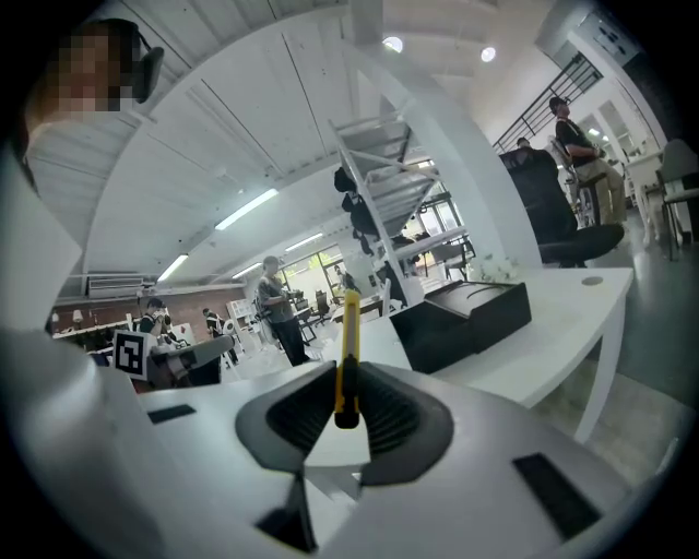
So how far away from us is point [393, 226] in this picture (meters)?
About 2.04 m from the camera.
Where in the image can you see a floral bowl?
I can't tell, because I don't see any floral bowl.
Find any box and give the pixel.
[464, 314]
